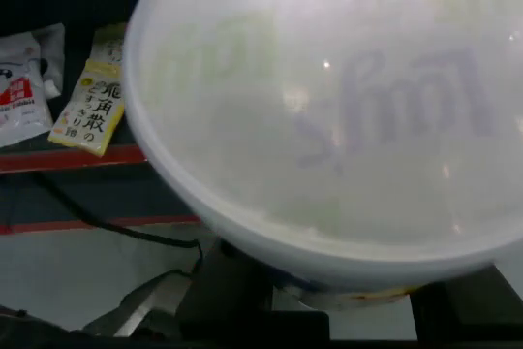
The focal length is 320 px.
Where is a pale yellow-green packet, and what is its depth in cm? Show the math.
Pixel: (91, 115)
Edges: (75, 146), (114, 65)
Size in pixels = √((114 - 75)² + (146 - 65)²) = 90 px
Real size ≈ 18.4 cm
Depth = focal length × real size / size in pixels = 320 × 18.4 / 90 = 65.4 cm
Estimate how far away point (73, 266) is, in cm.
104.1
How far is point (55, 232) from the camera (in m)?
1.069
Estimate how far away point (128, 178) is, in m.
1.033
